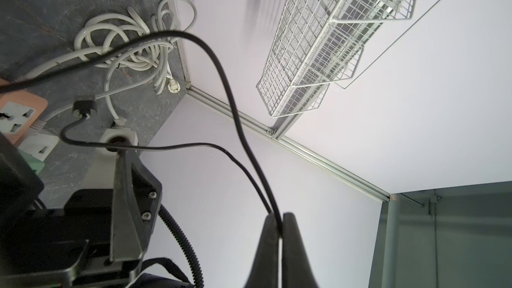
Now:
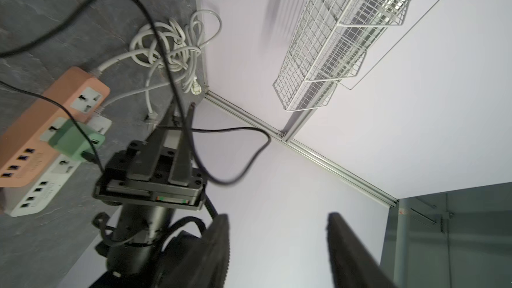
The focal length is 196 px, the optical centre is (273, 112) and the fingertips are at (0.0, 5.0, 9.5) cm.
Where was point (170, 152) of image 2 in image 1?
[99, 195]
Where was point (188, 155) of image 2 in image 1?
[125, 208]
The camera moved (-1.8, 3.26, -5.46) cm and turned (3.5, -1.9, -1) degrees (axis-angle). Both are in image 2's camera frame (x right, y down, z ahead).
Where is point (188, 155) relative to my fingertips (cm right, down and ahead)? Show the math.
Same point in image 1: (125, 208)
Lens distortion: small
With the camera's turn undone = (125, 208) rotated by (-3.5, 1.9, 1) degrees = (129, 218)
Disparity in y = 218 - 155 = 63 px
Pixels from centre = 218 - 112 = 106 px
Depth = (focal length * move down - pixels from centre * move ahead) / disparity = (196 * 3.26 - 106 * (-5.46)) / 63 = (638.96 - (-578.76)) / 63 = 1217.72 / 63 = 19.3 cm
Right of the camera: about -8.5 cm
Down from the camera: about 4.0 cm
From the fingertips = (right, down, depth) - fingertips = (-8.5, 4.0, 19.3) - (0.0, 5.0, 9.5) = (-8.5, -1.0, 9.8) cm
Between the fingers? no
